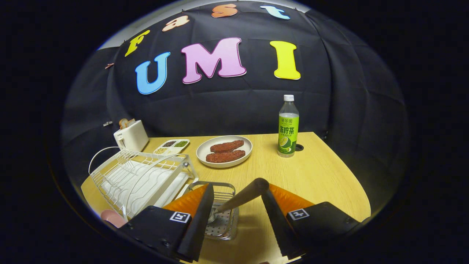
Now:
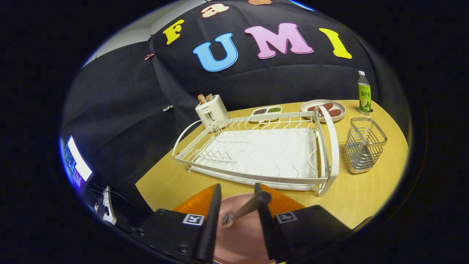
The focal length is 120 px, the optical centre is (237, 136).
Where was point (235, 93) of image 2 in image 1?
[160, 119]
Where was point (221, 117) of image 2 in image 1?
[132, 146]
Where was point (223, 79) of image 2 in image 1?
[151, 103]
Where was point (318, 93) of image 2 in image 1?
[241, 125]
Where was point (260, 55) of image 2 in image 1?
[185, 79]
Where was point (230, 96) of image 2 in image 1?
[156, 122]
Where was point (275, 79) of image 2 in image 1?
[194, 108]
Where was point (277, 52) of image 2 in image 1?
[203, 75]
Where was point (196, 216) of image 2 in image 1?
on the gripper
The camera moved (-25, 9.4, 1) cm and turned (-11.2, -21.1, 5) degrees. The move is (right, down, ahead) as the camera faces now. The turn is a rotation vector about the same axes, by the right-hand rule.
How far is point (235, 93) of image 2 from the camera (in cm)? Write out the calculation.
Same point in image 1: (160, 119)
Lens distortion: too large to triangulate
Estimated depth ~ 74.3 cm
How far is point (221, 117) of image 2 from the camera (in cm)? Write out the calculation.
Same point in image 1: (132, 146)
Lens distortion: too large to triangulate
Estimated depth ~ 55.8 cm
